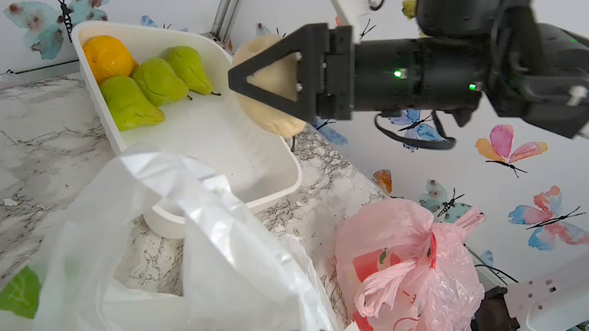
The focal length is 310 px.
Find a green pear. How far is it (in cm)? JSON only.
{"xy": [160, 85], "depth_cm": 47.6}
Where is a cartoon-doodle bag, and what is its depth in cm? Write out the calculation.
Pixel: (411, 287)
Endpoints: (340, 284), (481, 285)
Apparent span = √((481 - 340)² + (285 - 284)²) = 141 px
Physical span ≈ 19.7 cm
Depth = focal length · physical span / apparent span = 310 · 19.7 / 141 = 43.3 cm
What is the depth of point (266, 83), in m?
0.226
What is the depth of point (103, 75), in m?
0.435
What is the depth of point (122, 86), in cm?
42.6
